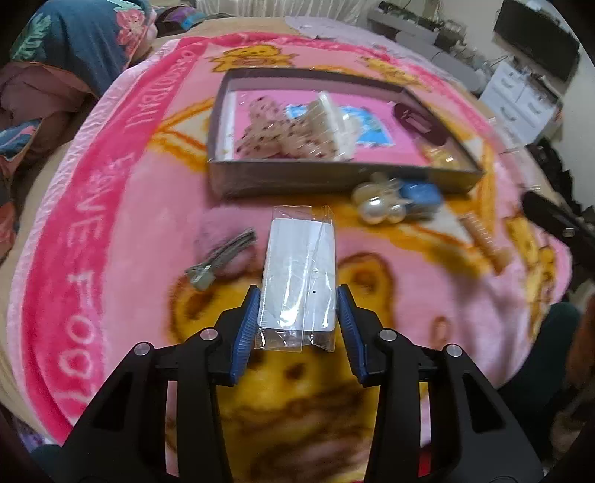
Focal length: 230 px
depth of the spot at (x=408, y=171)

approximately 0.179 m

Nearer to camera: the white card at (x=299, y=279), or the shallow grey box at (x=283, y=178)?

the white card

How much farther from the camera is the peach coil at (x=483, y=242) than the spot at (x=173, y=242)?

approximately 0.028 m

Give me the depth of the spot at (x=252, y=294).

approximately 0.108 m

Can you tell how far the spot at (x=210, y=267) is from the camera?

approximately 0.116 m

Next: the spot at (x=249, y=353) or the spot at (x=187, y=177), which is closer to the camera?

the spot at (x=249, y=353)

